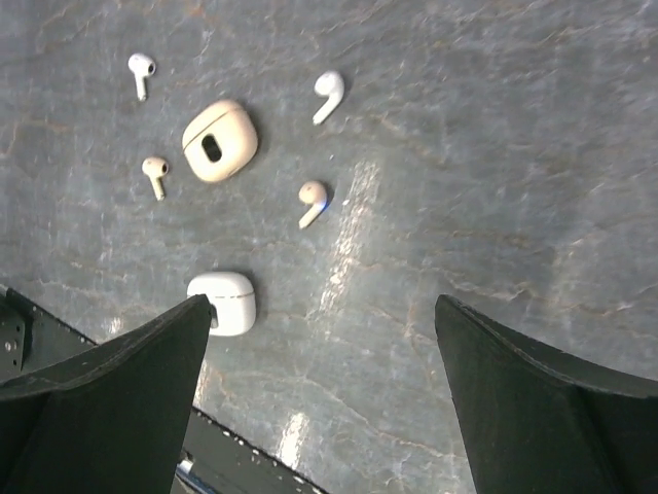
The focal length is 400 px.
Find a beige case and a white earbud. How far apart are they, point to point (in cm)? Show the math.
Beige case: pixel (220, 139), depth ≈ 26.0 cm
White earbud: pixel (330, 84), depth ≈ 23.8 cm
Gap across the image ≈ 7.6 cm
Depth gap = 26.0 - 23.8 = 2.2 cm
Distance = sqrt(gap across the image^2 + depth gap^2) = sqrt(7.6^2 + 2.2^2) = 7.9 cm
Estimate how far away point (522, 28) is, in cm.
20.3
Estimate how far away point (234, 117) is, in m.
0.258
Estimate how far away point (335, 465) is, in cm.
27.9
